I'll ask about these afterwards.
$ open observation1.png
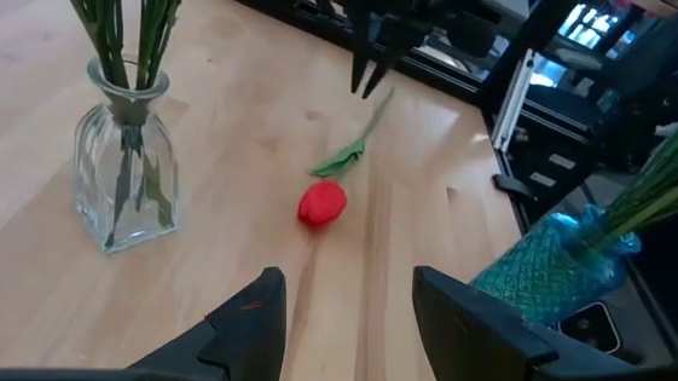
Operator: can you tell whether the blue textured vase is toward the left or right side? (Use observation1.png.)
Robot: right
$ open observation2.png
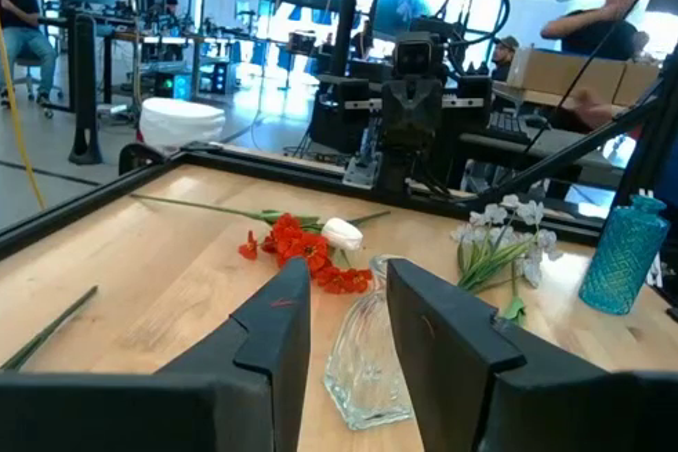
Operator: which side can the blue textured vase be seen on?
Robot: right
